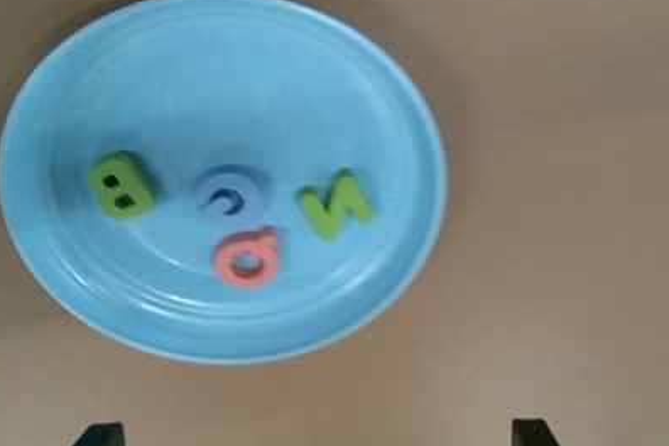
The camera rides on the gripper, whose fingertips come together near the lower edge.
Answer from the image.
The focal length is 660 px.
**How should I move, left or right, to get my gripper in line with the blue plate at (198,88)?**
left

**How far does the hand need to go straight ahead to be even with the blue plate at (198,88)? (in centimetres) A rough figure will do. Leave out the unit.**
14

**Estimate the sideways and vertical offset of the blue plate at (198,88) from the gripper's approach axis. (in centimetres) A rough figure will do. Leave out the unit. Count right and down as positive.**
(-6, -9)

